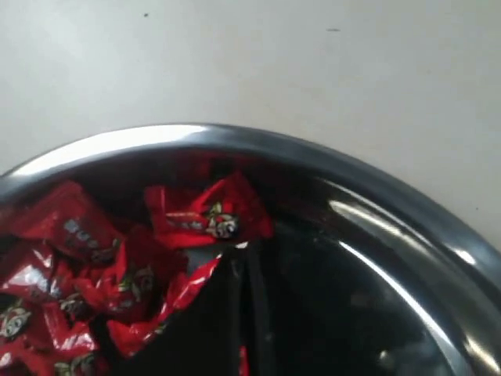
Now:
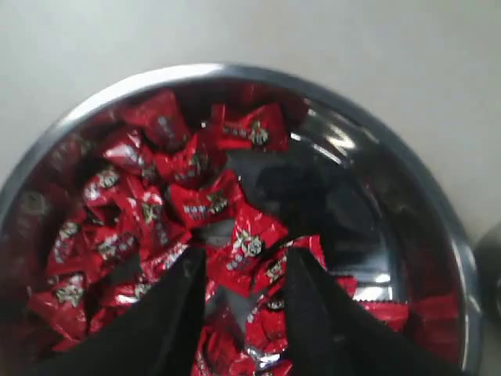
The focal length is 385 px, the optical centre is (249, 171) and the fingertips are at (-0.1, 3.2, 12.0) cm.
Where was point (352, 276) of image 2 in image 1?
out of view
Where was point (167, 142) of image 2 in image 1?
[89, 252]
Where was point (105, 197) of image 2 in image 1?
[9, 354]
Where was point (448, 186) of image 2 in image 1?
out of view
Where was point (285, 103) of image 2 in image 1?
[252, 171]
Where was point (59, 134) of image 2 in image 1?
out of view
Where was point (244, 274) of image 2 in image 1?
out of view
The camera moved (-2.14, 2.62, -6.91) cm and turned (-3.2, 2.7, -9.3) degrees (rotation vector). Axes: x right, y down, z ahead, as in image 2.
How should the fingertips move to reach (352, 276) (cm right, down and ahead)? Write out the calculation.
In image 1: out of view, so can't triangulate
Depth ≈ 19.8 cm
Right of the camera = (x − centre x) × depth ÷ focal length = (352 − 249) × 19.8 ÷ 385 = 5.3 cm
Down from the camera = (y − centre y) × depth ÷ focal length = (276 − 171) × 19.8 ÷ 385 = 5.4 cm
Offset = (right, down, depth) − fingertips = (5.3, 5.4, 19.8) − (-0.1, 3.2, 12.0) = (5.4, 2.2, 7.8) cm
Would the fingertips close on that exact spot? no
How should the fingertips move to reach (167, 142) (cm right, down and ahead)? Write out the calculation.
In image 1: (89, 252)
Lens distortion: small
Without the rotation = (89, 252) rotated by (3.2, -2.7, 9.3) degrees = (59, 203)
Disparity in x = 59 − 167 = -108 px
Pixels from centre = 59 − 249 = -190 px
Depth = (focal length × move right − pixels from centre × move ahead) ÷ disparity = (385 × (-2.14) − (-190) × (-6.91)) ÷ (-108) = (-823.9 − 1312.9) ÷ (-108) = -2136.8 ÷ (-108) = 19.8 cm
Right of the camera = (x − centre x) × depth ÷ focal length = (167 − 249) × 19.8 ÷ 385 = -4.2 cm
Down from the camera = (y − centre y) × depth ÷ focal length = (142 − 171) × 19.8 ÷ 385 = -1.5 cm
Offset = (right, down, depth) − fingertips = (-4.2, -1.5, 19.8) − (-0.1, 3.2, 12.0) = (-4.1, -4.7, 7.8) cm
Would the fingertips close on that exact spot? no
